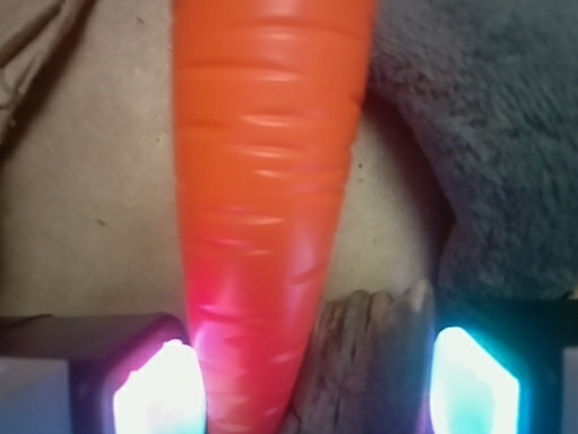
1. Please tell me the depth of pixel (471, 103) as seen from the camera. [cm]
4.5cm
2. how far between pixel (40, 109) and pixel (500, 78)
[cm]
7.1cm
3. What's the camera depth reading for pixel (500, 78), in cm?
4.3cm
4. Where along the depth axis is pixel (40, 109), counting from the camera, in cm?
6.3cm
